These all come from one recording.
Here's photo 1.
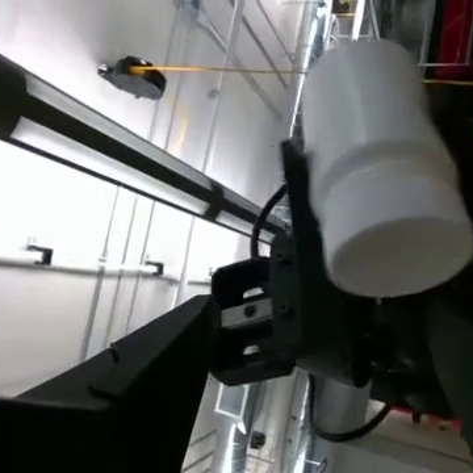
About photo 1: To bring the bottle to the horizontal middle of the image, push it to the left.
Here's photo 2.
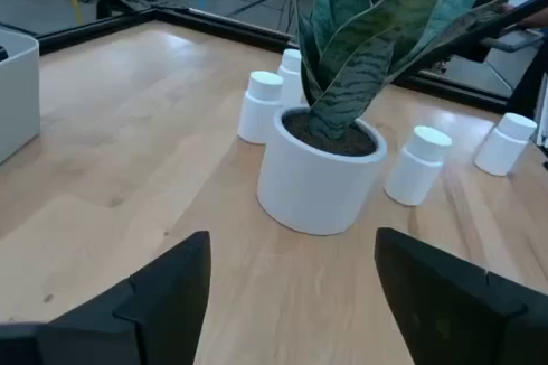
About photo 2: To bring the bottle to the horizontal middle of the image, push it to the left.
